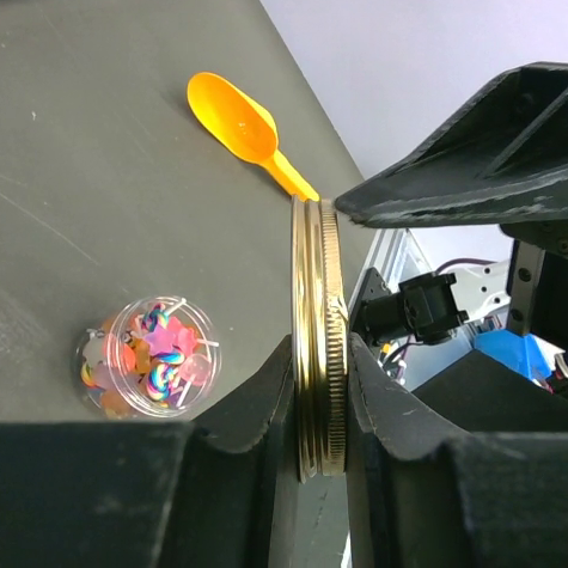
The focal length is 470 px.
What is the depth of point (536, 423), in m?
0.170
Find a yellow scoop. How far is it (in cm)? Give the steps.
Position in the image: (238, 122)
Edge pixels: (241, 156), (272, 117)
Size in pixels = √((272 - 241)² + (156 - 117)²) = 50 px
True size ≈ 5.7 cm
Depth = focal length × true size / size in pixels = 470 × 5.7 / 50 = 53.6 cm
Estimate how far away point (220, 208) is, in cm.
49.4
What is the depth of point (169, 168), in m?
0.450
